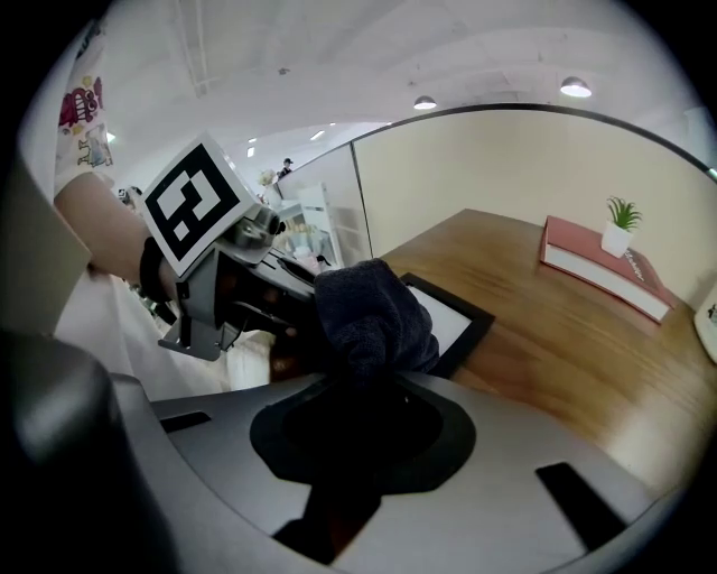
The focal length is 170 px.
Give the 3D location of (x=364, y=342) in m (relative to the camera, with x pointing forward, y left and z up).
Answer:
(0.098, 0.002, -0.034)

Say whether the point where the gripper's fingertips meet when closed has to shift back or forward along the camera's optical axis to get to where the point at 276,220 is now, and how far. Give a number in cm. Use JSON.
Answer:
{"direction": "forward", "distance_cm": 3.2}

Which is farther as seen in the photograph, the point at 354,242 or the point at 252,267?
the point at 354,242

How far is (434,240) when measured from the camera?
11.57 inches

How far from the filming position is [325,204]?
72.5cm

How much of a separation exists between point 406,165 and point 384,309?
0.571 meters

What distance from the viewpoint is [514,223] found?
11.68 inches

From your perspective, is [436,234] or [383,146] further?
[383,146]

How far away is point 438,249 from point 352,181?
0.684 metres

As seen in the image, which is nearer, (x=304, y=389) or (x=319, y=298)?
(x=304, y=389)

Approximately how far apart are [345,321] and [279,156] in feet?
16.455

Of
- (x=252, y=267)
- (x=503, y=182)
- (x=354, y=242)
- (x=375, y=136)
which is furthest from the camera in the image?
(x=354, y=242)

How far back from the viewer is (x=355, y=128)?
11.137 ft

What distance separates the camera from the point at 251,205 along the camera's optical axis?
0.244ft

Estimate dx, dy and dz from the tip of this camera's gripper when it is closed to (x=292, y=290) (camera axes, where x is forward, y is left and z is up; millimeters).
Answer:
(2, 44, 49)

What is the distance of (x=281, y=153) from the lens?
3287 mm

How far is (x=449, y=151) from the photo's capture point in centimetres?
35.6

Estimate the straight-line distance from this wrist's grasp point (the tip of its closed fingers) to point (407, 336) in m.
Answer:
0.038

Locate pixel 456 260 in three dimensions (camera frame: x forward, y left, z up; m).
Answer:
(0.233, -0.131, 0.036)

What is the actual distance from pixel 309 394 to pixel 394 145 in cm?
66.8

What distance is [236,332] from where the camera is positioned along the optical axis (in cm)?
11.8

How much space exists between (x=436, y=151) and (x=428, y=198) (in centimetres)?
14.7

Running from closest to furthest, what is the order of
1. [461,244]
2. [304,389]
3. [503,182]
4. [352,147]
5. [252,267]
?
1. [304,389]
2. [252,267]
3. [461,244]
4. [503,182]
5. [352,147]

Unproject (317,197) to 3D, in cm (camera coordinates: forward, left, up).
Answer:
(75.4, 24.5, 42.6)

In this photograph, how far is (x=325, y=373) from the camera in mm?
91

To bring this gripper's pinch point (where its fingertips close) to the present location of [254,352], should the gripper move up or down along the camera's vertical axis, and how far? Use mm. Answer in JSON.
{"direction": "down", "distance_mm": 29}

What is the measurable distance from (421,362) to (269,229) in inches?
6.47
